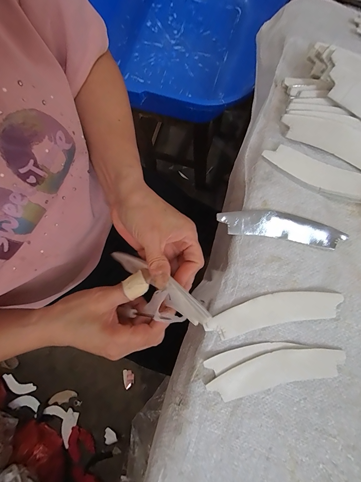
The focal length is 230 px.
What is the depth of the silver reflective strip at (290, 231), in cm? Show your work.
Edges: (216, 217), (347, 237)
True span ≈ 16.8 cm
Span in the image = sqrt((347 - 216)^2 + (237 - 217)^2) = 133 px
Depth = focal length * true span / span in the image = 230 * 16.8 / 133 = 29.1 cm
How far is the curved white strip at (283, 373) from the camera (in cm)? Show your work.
Edges: (206, 386), (345, 354)
True span ≈ 16.0 cm
Span in the image = sqrt((345 - 206)^2 + (386 - 354)^2) = 143 px
Depth = focal length * true span / span in the image = 230 * 16.0 / 143 = 25.7 cm
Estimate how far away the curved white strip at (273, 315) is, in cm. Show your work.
Edges: (203, 326), (343, 297)
True span ≈ 16.7 cm
Span in the image = sqrt((343 - 203)^2 + (326 - 297)^2) = 143 px
Depth = focal length * true span / span in the image = 230 * 16.7 / 143 = 26.9 cm
